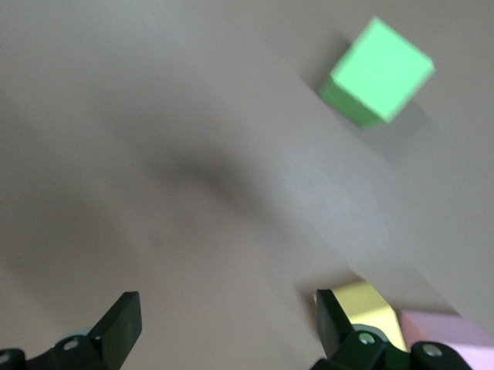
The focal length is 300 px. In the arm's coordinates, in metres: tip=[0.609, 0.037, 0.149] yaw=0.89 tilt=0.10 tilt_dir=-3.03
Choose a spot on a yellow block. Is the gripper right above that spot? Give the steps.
Yellow block: at (364, 306)
Going straight down, the gripper lands at: (247, 236)
Offset right in the image ≈ 0.108 m
Offset up in the image ≈ -0.058 m
Image right, in the arm's axes = (cos(yaw), sin(yaw)) = (cos(0.89), sin(0.89)) = (0.629, 0.777)
Image up, in the arm's axes = (-sin(yaw), cos(yaw)) = (-0.777, 0.629)
Move = offset right · image right + offset up · image up = 0.108 · (0.629, 0.777) + (-0.058) · (-0.777, 0.629) = (0.113, 0.047) m
Goal = tip + move = (0.609, 0.037) + (0.113, 0.047) = (0.722, 0.084) m
Length of the move = √(0.113² + 0.047²) = 0.122 m
Lined up (within 0.02 m)? 0.122 ≥ 0.02, so no
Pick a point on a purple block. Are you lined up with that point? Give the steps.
Purple block: at (453, 331)
Going straight down, the gripper lands at: (247, 236)
Offset right in the image ≈ 0.189 m
Offset up in the image ≈ -0.080 m
Image right, in the arm's axes = (cos(yaw), sin(yaw)) = (cos(0.89), sin(0.89)) = (0.629, 0.777)
Image up, in the arm's axes = (-sin(yaw), cos(yaw)) = (-0.777, 0.629)
Move = offset right · image right + offset up · image up = 0.189 · (0.629, 0.777) + (-0.080) · (-0.777, 0.629) = (0.181, 0.097) m
Goal = tip + move = (0.609, 0.037) + (0.181, 0.097) = (0.790, 0.134) m
Length of the move = √(0.181² + 0.097²) = 0.205 m
Lined up (within 0.02 m)? 0.205 ≥ 0.02, so no
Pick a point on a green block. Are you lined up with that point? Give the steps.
Green block: at (383, 69)
Going straight down, the gripper lands at: (247, 236)
Offset right in the image ≈ 0.117 m
Offset up in the image ≈ 0.149 m
Image right, in the arm's axes = (cos(yaw), sin(yaw)) = (cos(0.89), sin(0.89)) = (0.629, 0.777)
Image up, in the arm's axes = (-sin(yaw), cos(yaw)) = (-0.777, 0.629)
Move = offset right · image right + offset up · image up = 0.117 · (0.629, 0.777) + 0.149 · (-0.777, 0.629) = (-0.042, 0.185) m
Goal = tip + move = (0.609, 0.037) + (-0.042, 0.185) = (0.567, 0.222) m
Length of the move = √((-0.042)² + 0.185²) = 0.190 m
Lined up (within 0.02 m)? 0.190 ≥ 0.02, so no
